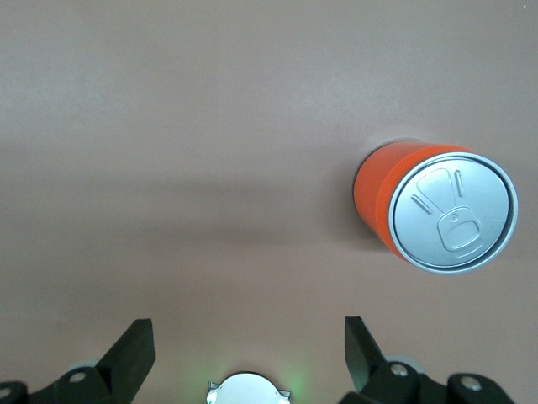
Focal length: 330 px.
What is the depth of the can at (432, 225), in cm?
44.4
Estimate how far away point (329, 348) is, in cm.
70.3
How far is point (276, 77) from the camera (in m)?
0.593
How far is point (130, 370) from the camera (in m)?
0.128
